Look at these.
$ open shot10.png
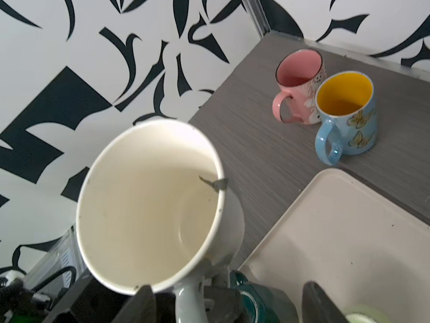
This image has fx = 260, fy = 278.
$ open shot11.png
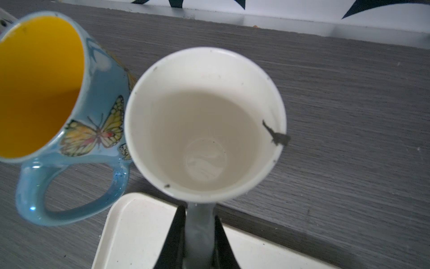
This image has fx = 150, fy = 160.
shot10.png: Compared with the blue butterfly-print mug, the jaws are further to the left in the image.
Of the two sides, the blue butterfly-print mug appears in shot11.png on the left.
